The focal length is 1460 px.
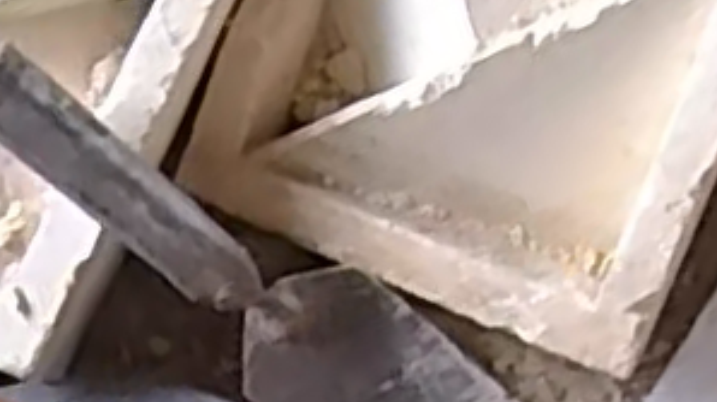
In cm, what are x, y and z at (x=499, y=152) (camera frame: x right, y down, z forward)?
(5.6, -1.9, 58.1)

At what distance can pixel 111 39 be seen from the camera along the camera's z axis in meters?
0.580

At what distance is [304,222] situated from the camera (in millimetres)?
587

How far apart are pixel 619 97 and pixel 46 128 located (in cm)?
21.9

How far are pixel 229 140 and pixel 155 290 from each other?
8.4 cm

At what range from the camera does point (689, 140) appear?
535 mm

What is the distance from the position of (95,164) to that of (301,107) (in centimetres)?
13.9

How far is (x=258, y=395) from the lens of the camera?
56.9 centimetres

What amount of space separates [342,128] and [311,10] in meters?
0.055

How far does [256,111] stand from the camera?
1.927ft

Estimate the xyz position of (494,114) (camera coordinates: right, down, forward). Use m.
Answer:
(0.053, -0.034, 0.570)

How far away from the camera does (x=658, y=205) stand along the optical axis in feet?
1.766

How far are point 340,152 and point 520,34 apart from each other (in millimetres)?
84

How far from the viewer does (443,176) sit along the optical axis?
0.587 m

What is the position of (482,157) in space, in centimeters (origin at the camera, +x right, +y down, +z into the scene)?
(4.9, -1.7, 58.2)

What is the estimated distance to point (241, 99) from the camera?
0.581 meters

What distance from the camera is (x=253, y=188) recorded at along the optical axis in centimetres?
58.6

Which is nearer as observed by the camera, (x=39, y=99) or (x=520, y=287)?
(x=39, y=99)

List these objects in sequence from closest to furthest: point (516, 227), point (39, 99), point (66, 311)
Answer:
point (39, 99), point (66, 311), point (516, 227)

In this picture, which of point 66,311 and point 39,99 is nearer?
point 39,99

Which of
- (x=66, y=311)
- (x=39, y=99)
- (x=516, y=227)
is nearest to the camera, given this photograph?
(x=39, y=99)

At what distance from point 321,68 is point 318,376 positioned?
132mm

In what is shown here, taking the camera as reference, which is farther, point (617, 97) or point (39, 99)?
point (617, 97)
